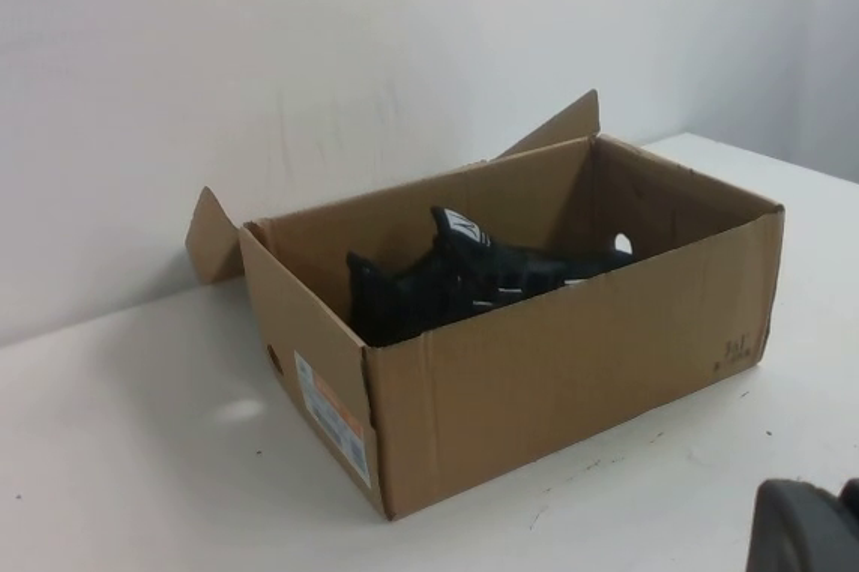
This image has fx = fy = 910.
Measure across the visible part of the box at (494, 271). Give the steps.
Physical span ≈ 34.9 cm
Edges: (274, 365), (713, 179)
Apparent span = √((713 - 274)² + (365 - 179)²) = 477 px
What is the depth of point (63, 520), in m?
0.577
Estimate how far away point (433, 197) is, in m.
0.715
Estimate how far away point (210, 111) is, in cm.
79.7
